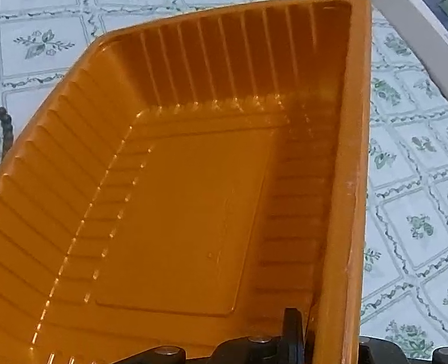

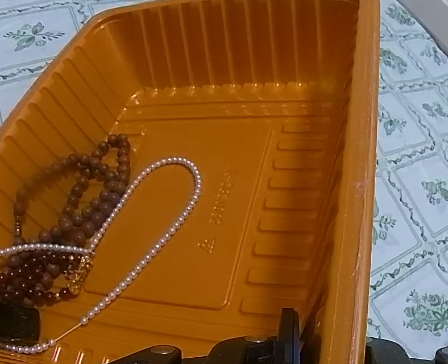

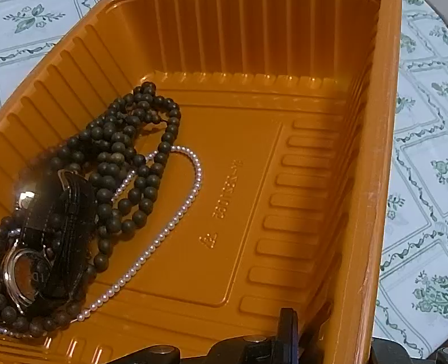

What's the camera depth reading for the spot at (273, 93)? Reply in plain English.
Relative to the camera, the spot at (273, 93) sits at a depth of 26.7 centimeters.
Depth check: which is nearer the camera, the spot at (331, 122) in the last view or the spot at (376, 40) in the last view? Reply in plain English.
Of the spot at (376, 40) in the last view and the spot at (331, 122) in the last view, the one nearer the lens is the spot at (376, 40) in the last view.
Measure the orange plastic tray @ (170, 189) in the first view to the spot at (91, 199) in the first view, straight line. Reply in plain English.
Taking depth into account, the orange plastic tray @ (170, 189) in the first view and the spot at (91, 199) in the first view are 5.3 centimeters apart.
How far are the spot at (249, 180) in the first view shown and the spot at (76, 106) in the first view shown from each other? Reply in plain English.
Measured point to point, the spot at (249, 180) in the first view shown and the spot at (76, 106) in the first view shown are 12.0 centimeters apart.
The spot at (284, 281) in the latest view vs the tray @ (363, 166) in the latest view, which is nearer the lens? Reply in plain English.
For the spot at (284, 281) in the latest view versus the tray @ (363, 166) in the latest view, closer to the camera is the tray @ (363, 166) in the latest view.
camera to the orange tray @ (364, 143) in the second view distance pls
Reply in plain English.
The distance between the lens and the orange tray @ (364, 143) in the second view is 14.6 centimeters.
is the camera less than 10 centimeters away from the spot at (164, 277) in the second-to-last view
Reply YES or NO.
NO
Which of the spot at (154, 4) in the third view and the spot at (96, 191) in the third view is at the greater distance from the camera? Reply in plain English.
Of the spot at (154, 4) in the third view and the spot at (96, 191) in the third view, the more distant from the viewpoint is the spot at (154, 4) in the third view.
